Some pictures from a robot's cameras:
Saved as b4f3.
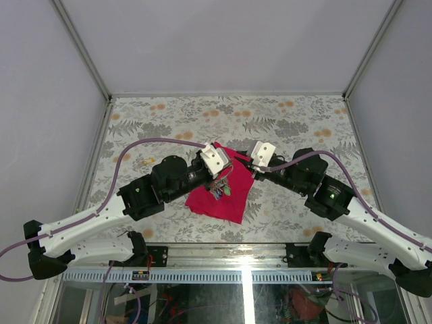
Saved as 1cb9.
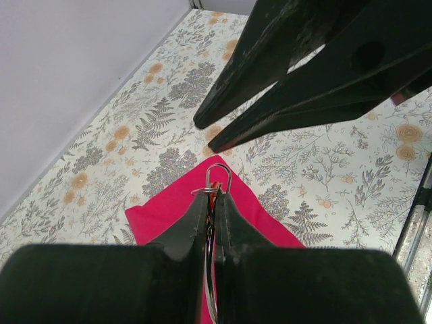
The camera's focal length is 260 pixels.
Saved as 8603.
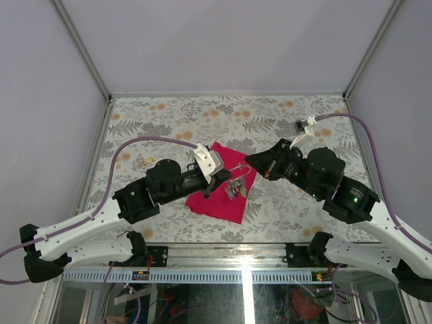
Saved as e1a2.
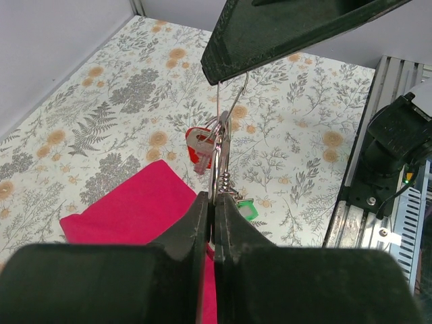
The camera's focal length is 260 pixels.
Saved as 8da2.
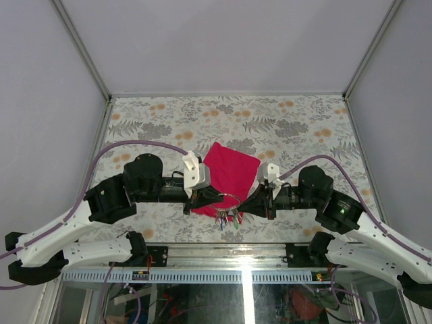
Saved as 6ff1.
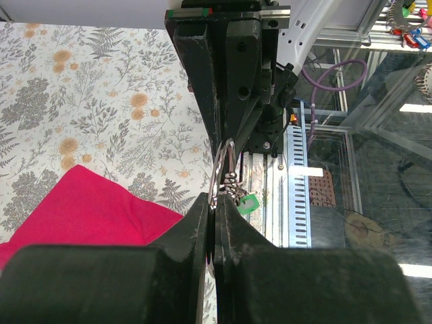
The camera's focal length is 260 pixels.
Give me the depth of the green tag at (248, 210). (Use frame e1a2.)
17.9 inches
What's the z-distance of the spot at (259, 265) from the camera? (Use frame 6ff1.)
1.3 inches
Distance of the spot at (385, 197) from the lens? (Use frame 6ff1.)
19.8 inches
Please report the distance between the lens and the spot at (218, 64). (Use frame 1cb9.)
26.0 inches
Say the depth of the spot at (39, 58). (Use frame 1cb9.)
22.0 inches
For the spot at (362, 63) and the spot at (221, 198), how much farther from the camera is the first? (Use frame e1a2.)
21.0 inches
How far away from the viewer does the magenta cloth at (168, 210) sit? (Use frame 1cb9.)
18.8 inches
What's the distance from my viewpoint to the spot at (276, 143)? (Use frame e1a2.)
20.7 inches
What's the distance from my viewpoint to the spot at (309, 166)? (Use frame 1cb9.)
18.4 inches
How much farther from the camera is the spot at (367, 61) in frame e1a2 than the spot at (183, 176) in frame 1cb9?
5.9 inches
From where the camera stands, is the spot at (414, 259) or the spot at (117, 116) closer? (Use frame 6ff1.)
the spot at (414, 259)
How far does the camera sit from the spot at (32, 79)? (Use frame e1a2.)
25.1 inches
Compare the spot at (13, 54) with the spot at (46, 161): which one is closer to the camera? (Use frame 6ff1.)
the spot at (46, 161)
